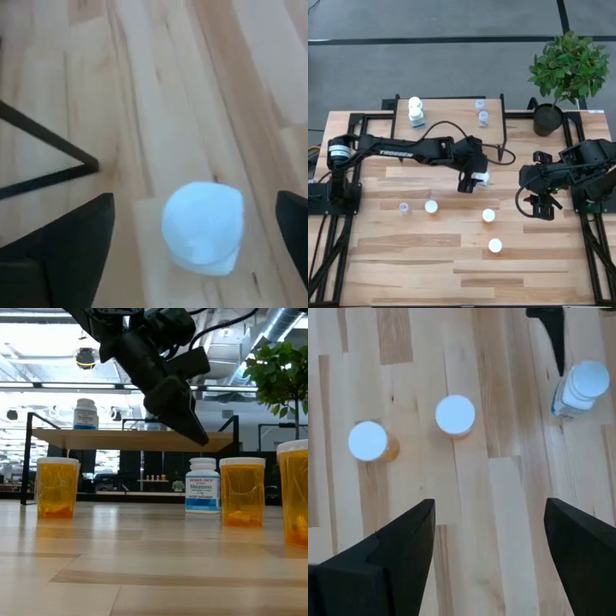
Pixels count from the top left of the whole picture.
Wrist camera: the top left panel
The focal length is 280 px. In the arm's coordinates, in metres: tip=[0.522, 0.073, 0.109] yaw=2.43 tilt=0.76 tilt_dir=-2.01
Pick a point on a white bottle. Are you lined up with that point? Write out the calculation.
White bottle: at (203, 227)
Going straight down, the gripper lands at: (202, 214)
Gap right in the image ≈ 0.000 m
Gap up in the image ≈ -0.006 m
Image right, in the arm's axes = (cos(yaw), sin(yaw)) = (cos(2.43), sin(2.43)) = (-0.757, 0.653)
Image up, in the arm's axes = (-sin(yaw), cos(yaw)) = (-0.653, -0.757)
Move = gap right · image right + gap up · image up = 0.000 · (-0.757, 0.653) + (-0.006) · (-0.653, -0.757) = (0.004, 0.005) m
Target = tip + move = (0.522, 0.073) + (0.004, 0.005) = (0.526, 0.078) m
Distance to move = √(0.004² + 0.005²) = 0.006 m
Lined up (within 0.02 m)? 0.006 < 0.02, so yes
